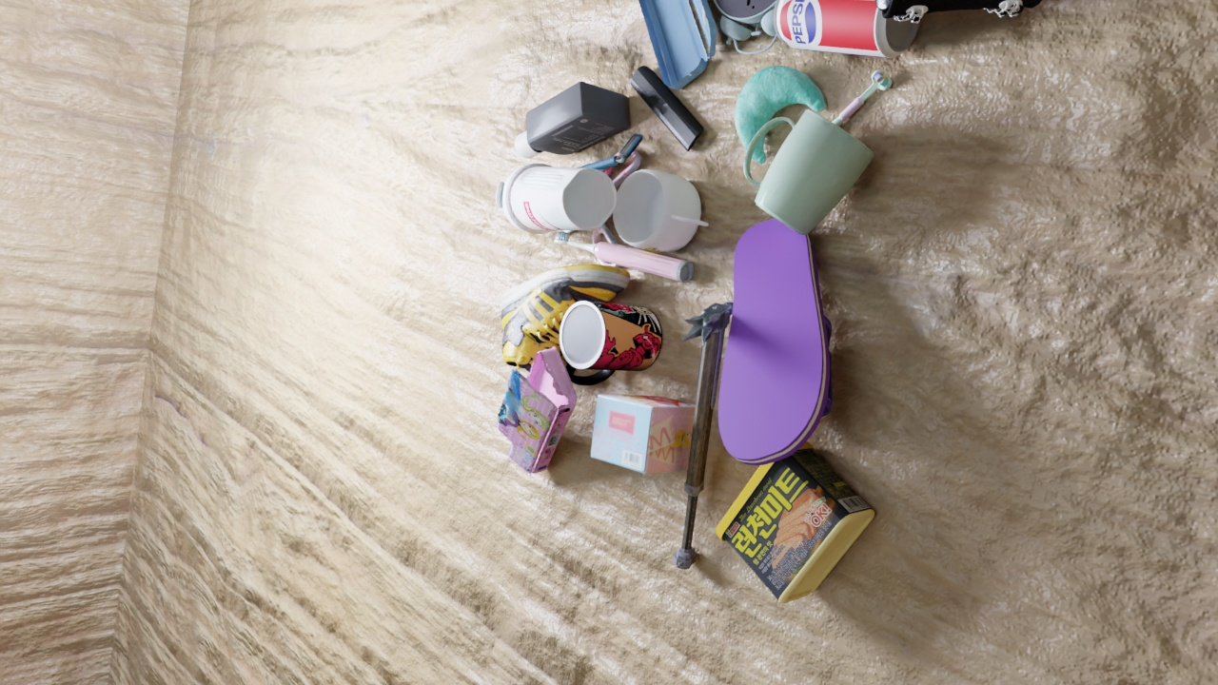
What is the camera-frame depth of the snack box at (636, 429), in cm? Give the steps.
Opposite edges: (592, 434), (691, 434)
Physical span across the view: about 11.6 cm
Span in pixels = 691 - 592 = 99 px
Focal length: about 870 px
Distance = focal length * physical span / span in pixels = 870 * 11.6 / 99 = 101.9 cm
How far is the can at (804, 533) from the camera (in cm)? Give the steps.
Opposite edges: (748, 565), (841, 476)
Physical span across the view: about 13.1 cm
Span in pixels = sqrt((841 - 748)^2 + (565 - 476)^2) = 129 px
Distance = focal length * physical span / span in pixels = 870 * 13.1 / 129 = 88.3 cm
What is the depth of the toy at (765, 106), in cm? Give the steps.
Opposite edges: (738, 138), (809, 76)
Physical span across the view: about 10.3 cm
Span in pixels = sqrt((809 - 738)^2 + (138 - 76)^2) = 94 px
Distance = focal length * physical span / span in pixels = 870 * 10.3 / 94 = 95.3 cm
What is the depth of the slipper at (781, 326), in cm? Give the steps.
Opposite edges: (775, 220), (773, 461)
Physical span across the view: about 25.0 cm
Span in pixels = sqrt((775 - 773)^2 + (461 - 220)^2) = 241 px
Distance = focal length * physical span / span in pixels = 870 * 25.0 / 241 = 90.2 cm
